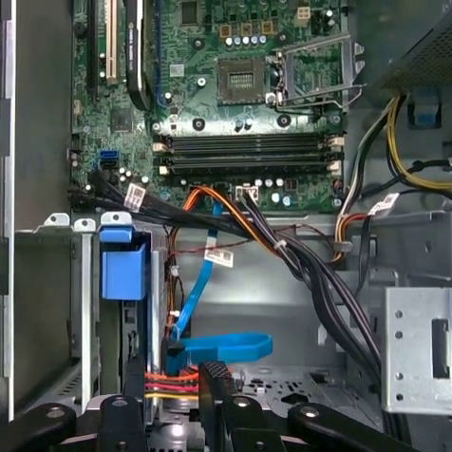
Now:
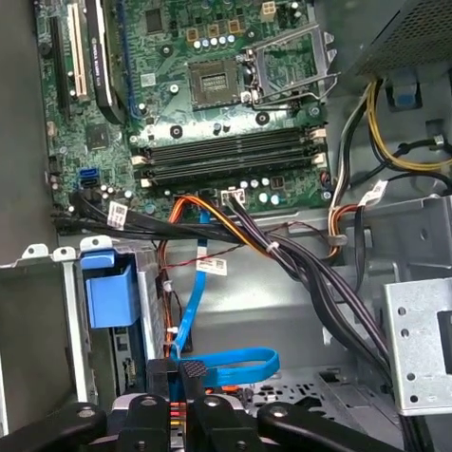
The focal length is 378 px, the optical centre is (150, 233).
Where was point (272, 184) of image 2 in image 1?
[285, 186]
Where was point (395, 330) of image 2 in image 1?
[390, 332]
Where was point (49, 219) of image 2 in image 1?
[66, 195]
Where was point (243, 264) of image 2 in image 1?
[249, 259]
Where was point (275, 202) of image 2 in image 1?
[287, 204]
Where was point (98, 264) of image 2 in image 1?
[116, 238]
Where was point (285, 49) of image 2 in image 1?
[314, 56]
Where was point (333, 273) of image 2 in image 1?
[336, 276]
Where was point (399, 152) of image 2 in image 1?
[413, 169]
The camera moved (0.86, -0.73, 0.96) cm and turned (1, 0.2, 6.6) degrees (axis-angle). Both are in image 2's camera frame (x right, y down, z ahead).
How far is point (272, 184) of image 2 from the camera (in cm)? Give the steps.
Same point in image 1: (285, 186)
Lens distortion: small
With the camera's turn undone = (285, 186) rotated by (-1, -0.2, -6.6) degrees = (277, 178)
Disparity in y = 178 - 184 = -6 px, too small to triangulate
Depth by eye ≈ 31.6 cm
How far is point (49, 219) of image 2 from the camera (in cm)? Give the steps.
Same point in image 1: (66, 195)
Lens distortion: small
With the camera's turn undone = (66, 195) rotated by (-1, -0.2, -6.6) degrees = (61, 212)
Disparity in x = 61 - 49 = 12 px
Pixels from centre = 61 - 150 = -89 px
Depth = (focal length * move right - pixels from centre * move ahead) / disparity = (378 * 0.86 - (-89) * 0.96) / 12 = (325.08 - (-85.44)) / 12 = 410.52 / 12 = 34.2 cm
